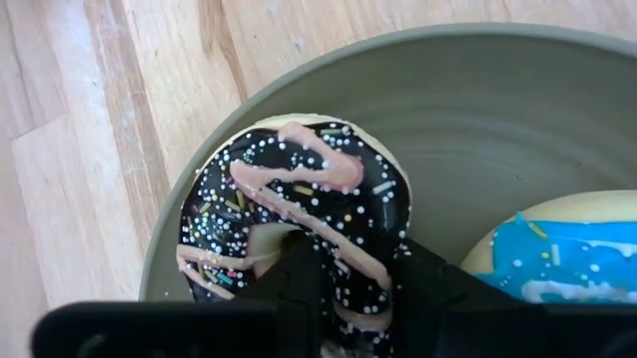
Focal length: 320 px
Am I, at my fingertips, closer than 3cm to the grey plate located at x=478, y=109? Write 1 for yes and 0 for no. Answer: 0
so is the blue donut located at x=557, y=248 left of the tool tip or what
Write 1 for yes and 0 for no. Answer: 0
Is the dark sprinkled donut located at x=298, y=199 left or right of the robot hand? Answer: Left.
